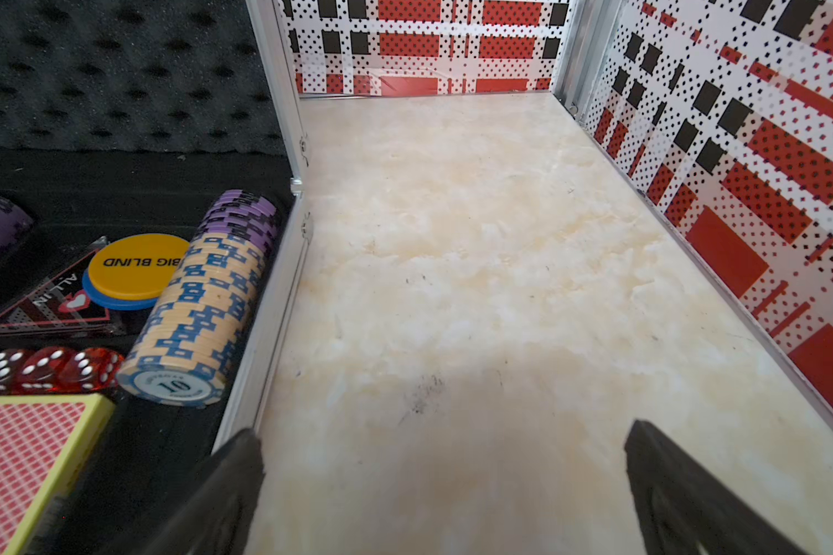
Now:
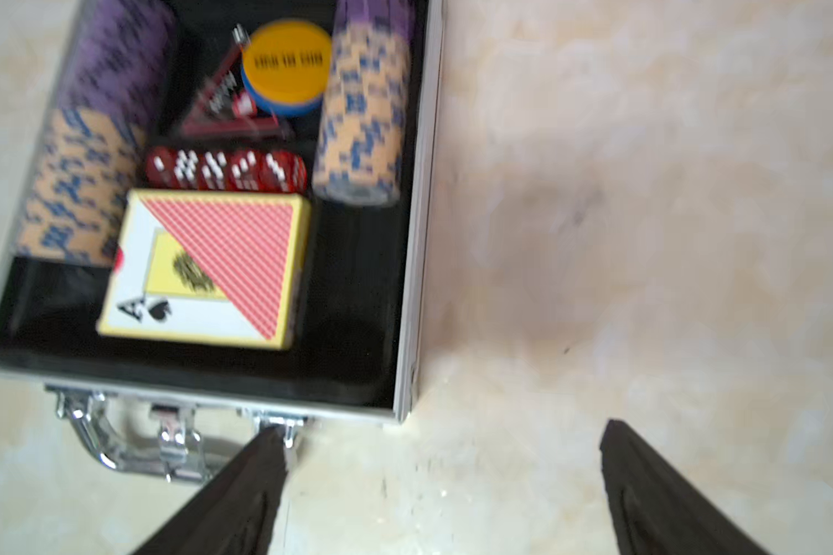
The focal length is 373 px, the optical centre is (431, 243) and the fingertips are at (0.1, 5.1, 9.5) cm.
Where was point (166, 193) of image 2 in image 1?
out of view
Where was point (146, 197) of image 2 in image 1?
out of view
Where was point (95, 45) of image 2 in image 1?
out of view
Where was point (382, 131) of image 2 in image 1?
[215, 318]
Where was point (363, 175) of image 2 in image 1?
[180, 360]
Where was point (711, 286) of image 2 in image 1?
[547, 469]
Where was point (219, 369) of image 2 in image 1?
out of view
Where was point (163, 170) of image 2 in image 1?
out of view
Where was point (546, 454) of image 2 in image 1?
out of view
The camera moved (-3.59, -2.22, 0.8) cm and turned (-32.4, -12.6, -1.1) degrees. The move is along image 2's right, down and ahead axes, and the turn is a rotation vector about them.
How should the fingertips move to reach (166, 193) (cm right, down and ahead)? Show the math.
In image 1: out of view, so can't triangulate
Estimated depth: about 18.3 cm
Right of the camera: about -13.0 cm
Down from the camera: about -2.3 cm
From the fingertips = (right, down, depth) - fingertips = (-13.0, -2.3, 18.3) - (0.1, 5.1, 9.5) = (-13.1, -7.4, 8.8) cm
Between the fingers? no
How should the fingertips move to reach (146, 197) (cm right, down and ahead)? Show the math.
In image 1: out of view, so can't triangulate
Estimated depth: about 18.4 cm
Right of the camera: about -14.1 cm
Down from the camera: about -2.1 cm
From the fingertips = (right, down, depth) - fingertips = (-14.1, -2.1, 18.4) - (0.1, 5.1, 9.5) = (-14.2, -7.2, 8.9) cm
Between the fingers? no
